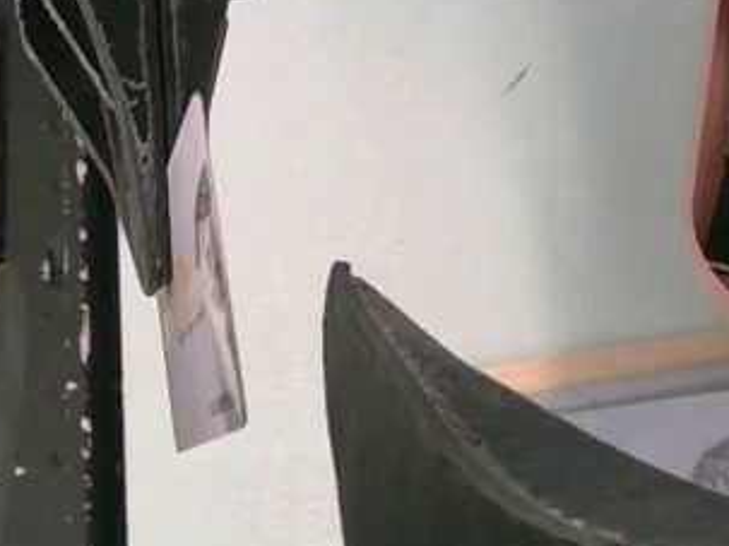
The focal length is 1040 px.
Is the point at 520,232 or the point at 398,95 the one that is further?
the point at 398,95

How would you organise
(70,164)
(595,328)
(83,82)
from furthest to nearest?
(70,164)
(595,328)
(83,82)

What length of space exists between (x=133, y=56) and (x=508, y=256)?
206 mm

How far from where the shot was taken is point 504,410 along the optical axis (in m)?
0.100

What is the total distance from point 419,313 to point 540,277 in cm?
4.3

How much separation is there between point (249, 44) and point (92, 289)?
0.123 metres

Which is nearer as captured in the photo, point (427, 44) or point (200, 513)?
point (200, 513)

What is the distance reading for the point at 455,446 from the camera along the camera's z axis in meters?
0.090

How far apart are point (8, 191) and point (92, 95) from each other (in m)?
0.237

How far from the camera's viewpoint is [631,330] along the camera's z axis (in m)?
0.357

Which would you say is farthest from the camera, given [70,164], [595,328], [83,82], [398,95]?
[70,164]

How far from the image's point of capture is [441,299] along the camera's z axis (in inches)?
14.87

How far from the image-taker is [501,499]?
7.8cm

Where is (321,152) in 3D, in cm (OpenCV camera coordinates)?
(-1.8, -4.8, 40.9)

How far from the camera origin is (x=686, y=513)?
0.246 feet

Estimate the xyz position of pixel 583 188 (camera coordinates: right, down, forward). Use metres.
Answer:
(0.073, -0.030, 0.376)

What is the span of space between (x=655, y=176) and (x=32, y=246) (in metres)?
0.248

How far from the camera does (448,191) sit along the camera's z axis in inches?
15.33

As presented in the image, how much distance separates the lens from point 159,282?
0.212m

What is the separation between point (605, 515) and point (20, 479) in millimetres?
364

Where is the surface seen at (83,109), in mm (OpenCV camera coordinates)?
(-65, -38, 230)

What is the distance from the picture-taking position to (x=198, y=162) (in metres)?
0.206

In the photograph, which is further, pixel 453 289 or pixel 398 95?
pixel 398 95
